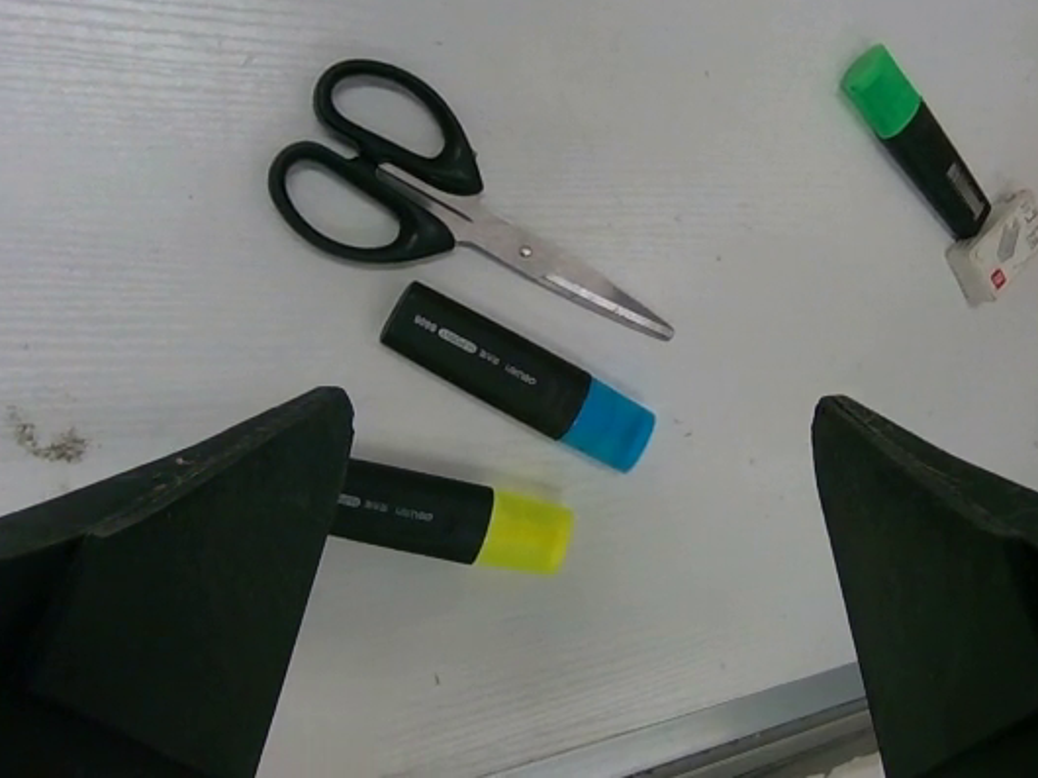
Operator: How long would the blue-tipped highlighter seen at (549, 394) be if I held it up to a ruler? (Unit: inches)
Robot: 4.1
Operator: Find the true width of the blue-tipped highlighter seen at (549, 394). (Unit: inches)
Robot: 1.0
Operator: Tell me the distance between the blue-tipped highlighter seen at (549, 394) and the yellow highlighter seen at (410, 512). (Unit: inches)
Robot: 2.4
